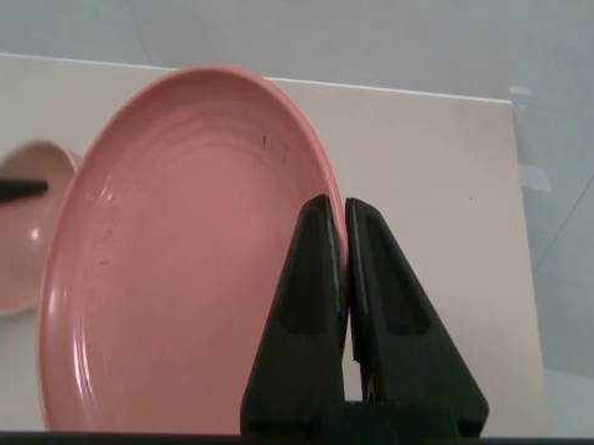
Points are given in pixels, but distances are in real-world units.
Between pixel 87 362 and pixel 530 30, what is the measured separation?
23.55 inches

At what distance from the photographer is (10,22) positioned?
0.740m

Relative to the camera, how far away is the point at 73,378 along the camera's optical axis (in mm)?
185

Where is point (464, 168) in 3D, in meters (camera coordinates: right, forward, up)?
(0.218, 0.518, 0.070)

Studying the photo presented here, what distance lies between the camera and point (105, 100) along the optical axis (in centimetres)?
69.0

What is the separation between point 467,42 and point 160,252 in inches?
20.79

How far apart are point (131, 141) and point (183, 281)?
0.238 ft

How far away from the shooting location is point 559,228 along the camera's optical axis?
709 mm

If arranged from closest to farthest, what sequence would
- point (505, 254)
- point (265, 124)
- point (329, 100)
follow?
point (265, 124), point (505, 254), point (329, 100)

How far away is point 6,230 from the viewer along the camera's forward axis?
39.0 cm

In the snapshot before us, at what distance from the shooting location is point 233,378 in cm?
15.1

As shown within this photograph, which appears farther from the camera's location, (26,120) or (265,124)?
(26,120)

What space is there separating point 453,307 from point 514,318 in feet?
0.195

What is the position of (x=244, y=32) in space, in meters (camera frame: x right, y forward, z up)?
(-0.081, 0.624, 0.293)

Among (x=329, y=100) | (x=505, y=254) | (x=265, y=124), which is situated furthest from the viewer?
(x=329, y=100)

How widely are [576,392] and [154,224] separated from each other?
1.220 metres

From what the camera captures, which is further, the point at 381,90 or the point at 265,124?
the point at 381,90

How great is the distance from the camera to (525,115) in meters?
0.588

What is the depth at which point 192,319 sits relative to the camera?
0.170 meters

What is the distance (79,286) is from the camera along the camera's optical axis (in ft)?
0.661

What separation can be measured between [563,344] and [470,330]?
2.472 ft

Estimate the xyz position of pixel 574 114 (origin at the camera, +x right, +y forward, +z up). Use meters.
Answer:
(0.400, 0.565, 0.156)

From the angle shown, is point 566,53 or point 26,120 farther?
point 26,120
